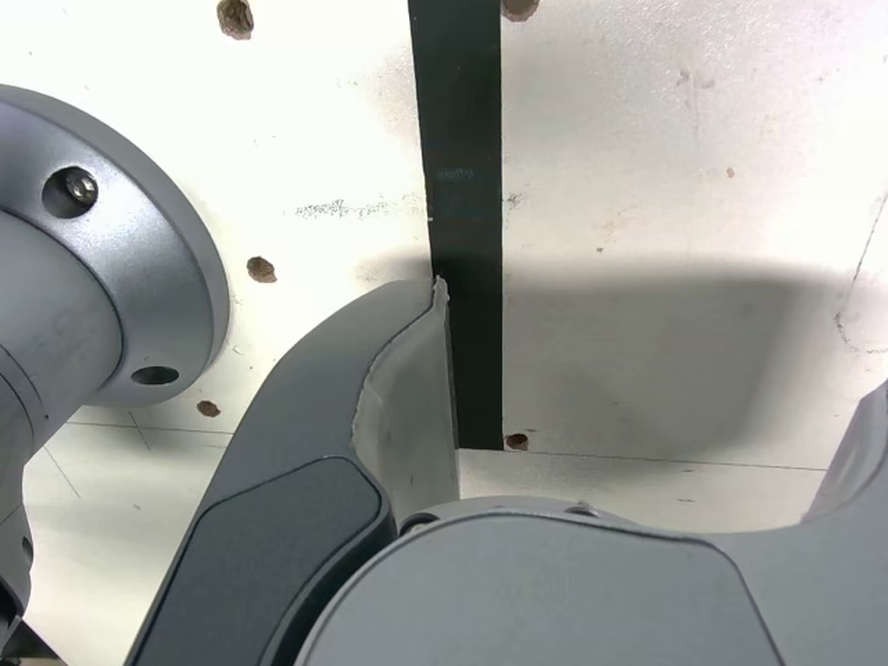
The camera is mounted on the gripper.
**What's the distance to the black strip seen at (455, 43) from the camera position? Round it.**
Close to 0.12 m.

